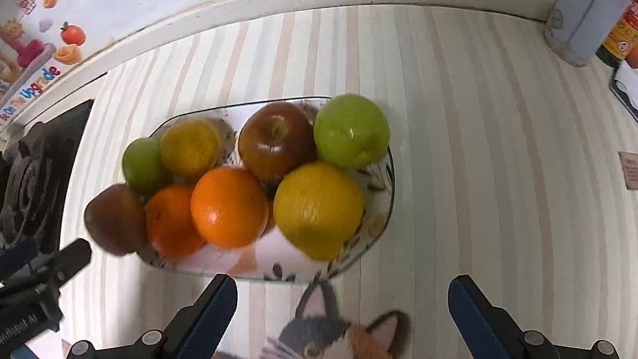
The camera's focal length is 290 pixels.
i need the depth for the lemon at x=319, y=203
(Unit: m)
around 0.18m
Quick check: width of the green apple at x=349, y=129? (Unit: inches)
around 2in
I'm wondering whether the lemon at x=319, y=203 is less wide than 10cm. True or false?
true
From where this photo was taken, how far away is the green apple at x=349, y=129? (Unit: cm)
around 19cm
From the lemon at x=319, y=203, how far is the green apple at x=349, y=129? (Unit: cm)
around 5cm
